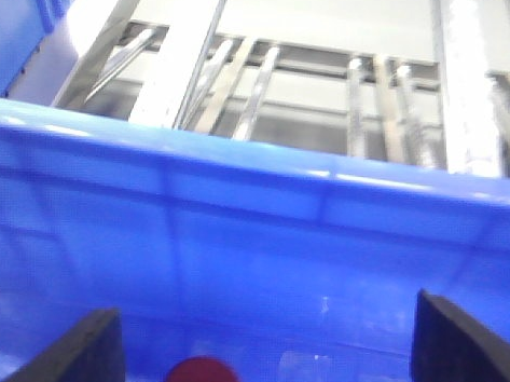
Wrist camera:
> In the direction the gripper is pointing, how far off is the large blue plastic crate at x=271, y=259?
13.1 centimeters along the approach axis.
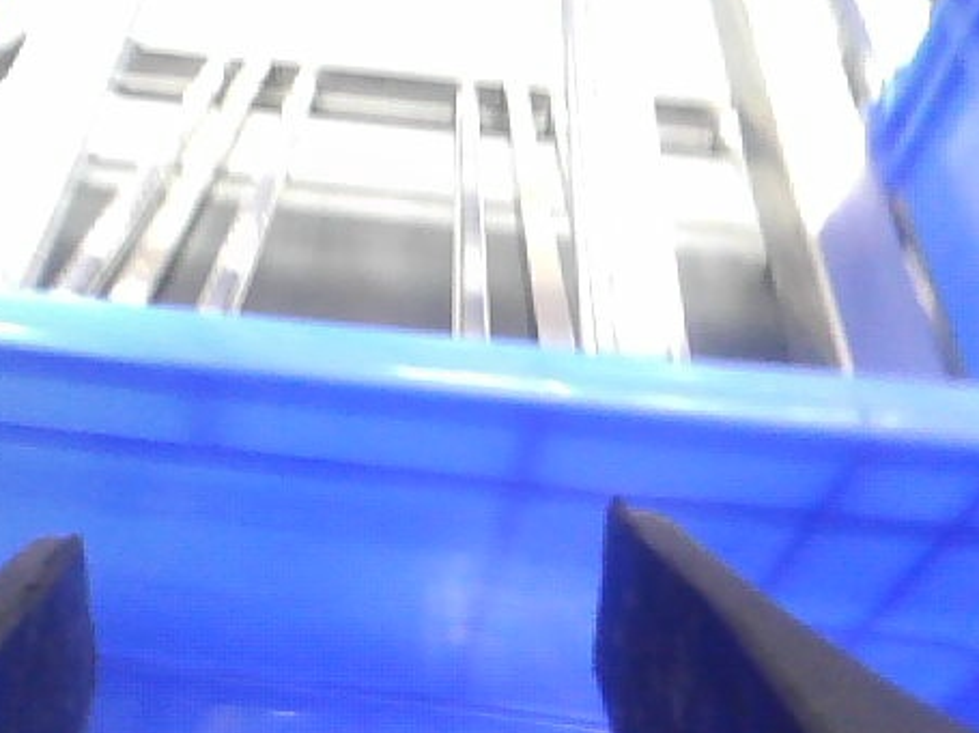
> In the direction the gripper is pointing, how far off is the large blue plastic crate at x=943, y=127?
34.5 centimeters along the approach axis.
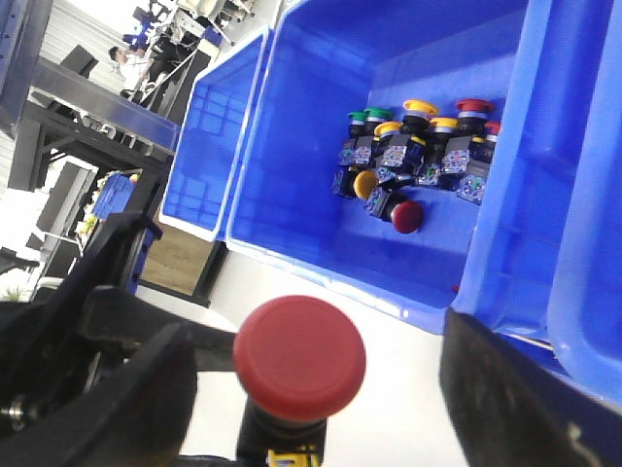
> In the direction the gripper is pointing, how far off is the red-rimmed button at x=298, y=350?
1.9 centimeters along the approach axis.
